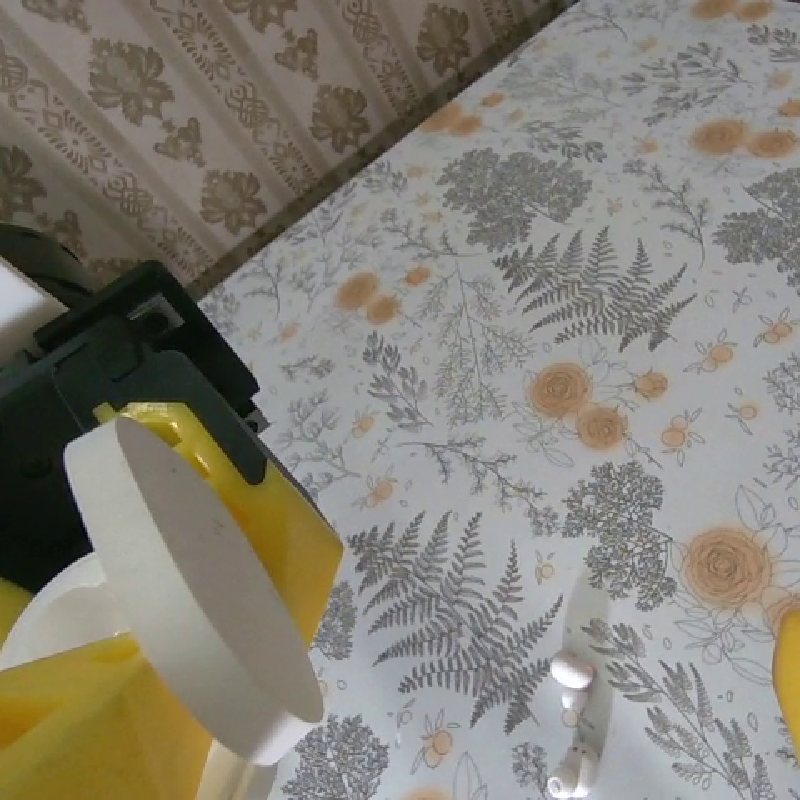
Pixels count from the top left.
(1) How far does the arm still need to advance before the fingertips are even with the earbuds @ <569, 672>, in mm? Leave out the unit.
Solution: 154
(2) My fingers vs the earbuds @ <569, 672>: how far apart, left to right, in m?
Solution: 0.037 to the right
